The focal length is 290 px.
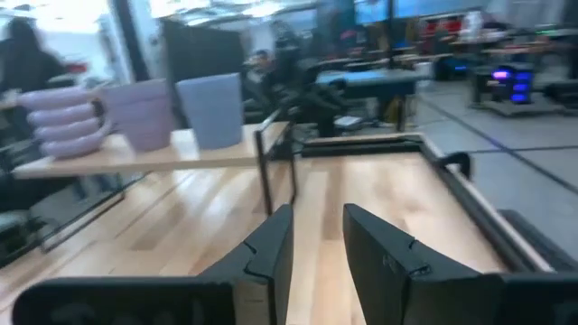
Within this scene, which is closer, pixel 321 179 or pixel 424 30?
pixel 321 179

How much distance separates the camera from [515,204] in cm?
196.7

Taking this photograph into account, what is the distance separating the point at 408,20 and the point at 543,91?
211.0cm

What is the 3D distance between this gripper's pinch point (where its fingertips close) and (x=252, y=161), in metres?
0.276

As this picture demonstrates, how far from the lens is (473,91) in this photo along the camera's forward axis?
429.2cm

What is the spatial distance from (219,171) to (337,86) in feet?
1.201

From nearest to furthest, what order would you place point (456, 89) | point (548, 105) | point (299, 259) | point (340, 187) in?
point (299, 259) < point (340, 187) < point (548, 105) < point (456, 89)

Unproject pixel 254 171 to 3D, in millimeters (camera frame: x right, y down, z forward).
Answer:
(-89, 16, 742)

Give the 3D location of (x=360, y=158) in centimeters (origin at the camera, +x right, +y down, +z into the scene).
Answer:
(18.1, -1.6, 74.4)

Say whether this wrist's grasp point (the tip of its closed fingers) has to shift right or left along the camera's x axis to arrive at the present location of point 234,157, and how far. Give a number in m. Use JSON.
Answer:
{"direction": "left", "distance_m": 0.083}

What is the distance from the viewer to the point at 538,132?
10.514 ft

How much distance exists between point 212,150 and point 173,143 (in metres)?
0.101

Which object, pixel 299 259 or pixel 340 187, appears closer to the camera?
pixel 299 259

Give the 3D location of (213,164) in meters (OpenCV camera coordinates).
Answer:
(-0.101, 0.000, 0.389)

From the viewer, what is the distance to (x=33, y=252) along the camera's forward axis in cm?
49.4

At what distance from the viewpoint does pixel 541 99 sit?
3.675m

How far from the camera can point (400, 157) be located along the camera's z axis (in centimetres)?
71.9

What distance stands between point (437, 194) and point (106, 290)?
0.571 metres

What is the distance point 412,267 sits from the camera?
0.199 feet

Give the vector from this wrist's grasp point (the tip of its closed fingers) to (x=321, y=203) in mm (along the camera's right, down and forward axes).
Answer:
(49, 53, 433)

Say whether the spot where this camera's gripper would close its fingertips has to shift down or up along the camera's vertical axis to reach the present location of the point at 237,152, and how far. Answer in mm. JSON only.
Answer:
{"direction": "up", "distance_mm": 36}

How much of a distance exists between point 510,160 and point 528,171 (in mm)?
266

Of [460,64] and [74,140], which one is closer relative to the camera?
[74,140]

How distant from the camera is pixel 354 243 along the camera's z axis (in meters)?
0.091

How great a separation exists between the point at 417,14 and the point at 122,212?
520.6 cm

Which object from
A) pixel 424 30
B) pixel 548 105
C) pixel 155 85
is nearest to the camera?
pixel 155 85

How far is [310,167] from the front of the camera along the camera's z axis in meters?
0.722
